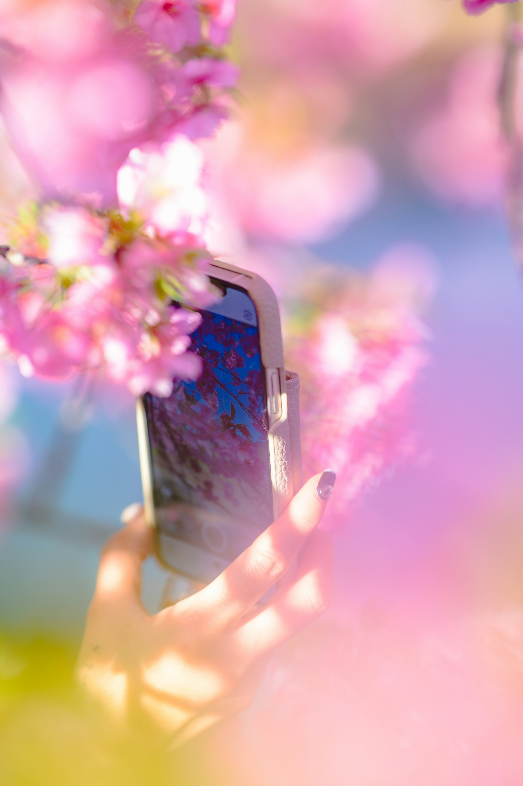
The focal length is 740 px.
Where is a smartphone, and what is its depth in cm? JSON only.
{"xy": [219, 435], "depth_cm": 34.1}
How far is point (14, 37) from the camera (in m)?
0.301
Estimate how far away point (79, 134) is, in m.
0.305
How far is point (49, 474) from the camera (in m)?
0.499
